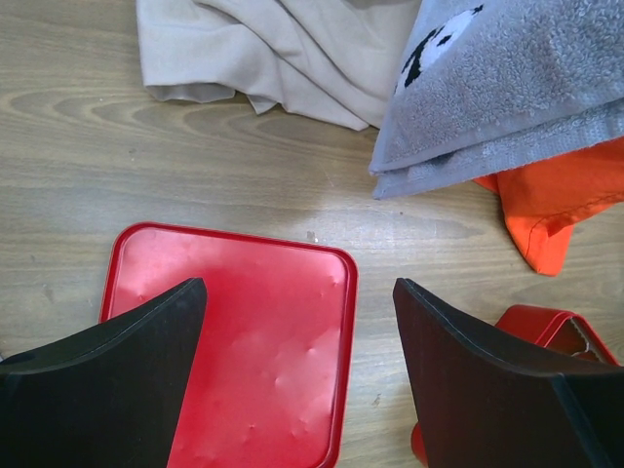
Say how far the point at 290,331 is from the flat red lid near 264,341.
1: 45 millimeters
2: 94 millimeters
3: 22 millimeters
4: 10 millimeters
3
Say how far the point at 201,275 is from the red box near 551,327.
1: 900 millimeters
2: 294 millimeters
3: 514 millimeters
2
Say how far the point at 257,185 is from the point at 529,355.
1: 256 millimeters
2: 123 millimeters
1
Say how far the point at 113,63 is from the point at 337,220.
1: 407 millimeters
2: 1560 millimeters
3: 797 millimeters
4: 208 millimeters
4
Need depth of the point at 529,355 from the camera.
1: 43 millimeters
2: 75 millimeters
2
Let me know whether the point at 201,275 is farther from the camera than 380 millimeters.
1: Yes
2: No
2
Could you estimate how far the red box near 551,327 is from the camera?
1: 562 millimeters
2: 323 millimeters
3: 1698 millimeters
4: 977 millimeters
2
